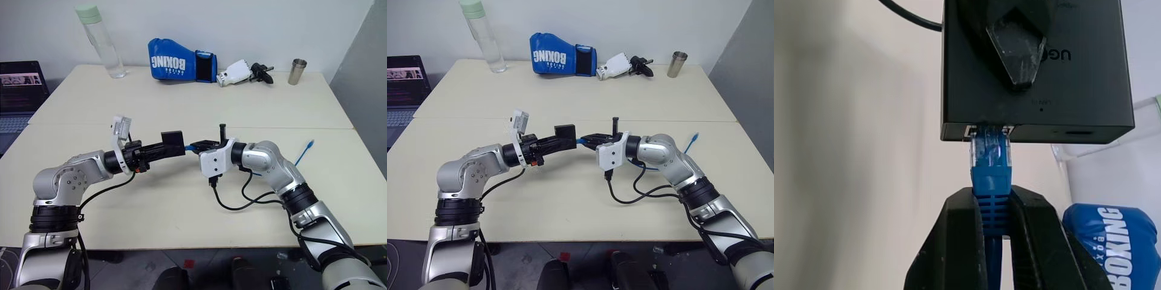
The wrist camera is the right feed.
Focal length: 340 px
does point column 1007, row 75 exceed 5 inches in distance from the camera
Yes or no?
no

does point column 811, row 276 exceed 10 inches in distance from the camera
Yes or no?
no

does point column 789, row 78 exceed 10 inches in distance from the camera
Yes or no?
no

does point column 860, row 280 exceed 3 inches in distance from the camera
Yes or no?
yes

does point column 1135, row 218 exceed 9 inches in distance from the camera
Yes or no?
yes

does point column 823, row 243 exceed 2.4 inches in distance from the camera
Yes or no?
yes

